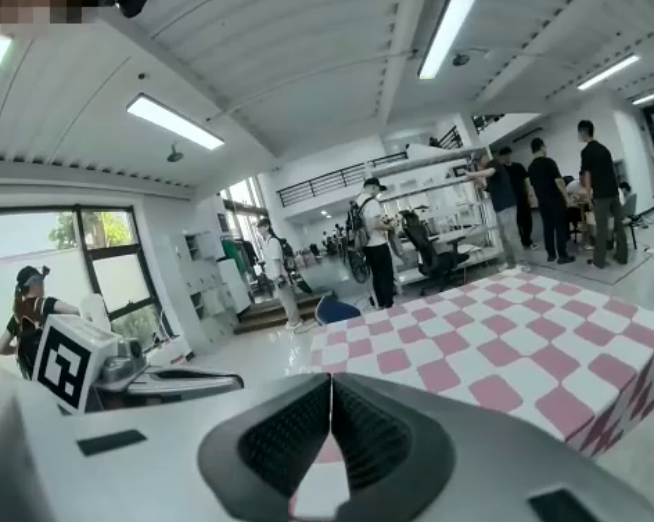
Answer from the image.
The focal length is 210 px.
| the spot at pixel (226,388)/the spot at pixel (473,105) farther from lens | spot at pixel (473,105) |
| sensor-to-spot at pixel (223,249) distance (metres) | 3.79 |
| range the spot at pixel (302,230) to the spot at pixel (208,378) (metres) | 4.77 |
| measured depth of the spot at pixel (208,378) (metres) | 0.17 |
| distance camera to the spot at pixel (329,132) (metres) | 3.31 |
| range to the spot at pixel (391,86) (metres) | 2.19 |
